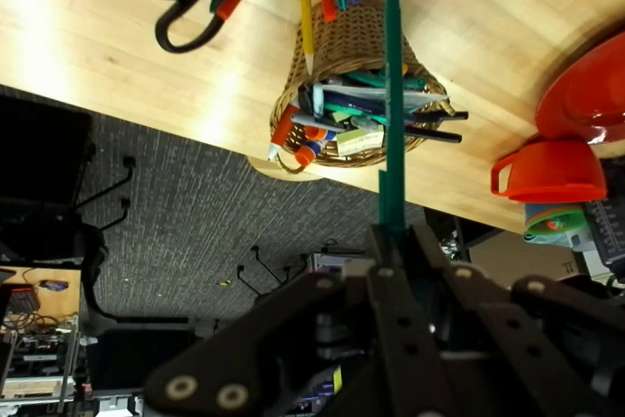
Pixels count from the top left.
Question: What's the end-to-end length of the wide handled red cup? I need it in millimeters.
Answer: 169

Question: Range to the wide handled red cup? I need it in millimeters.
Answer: 627

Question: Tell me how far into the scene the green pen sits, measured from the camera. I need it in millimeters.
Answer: 167

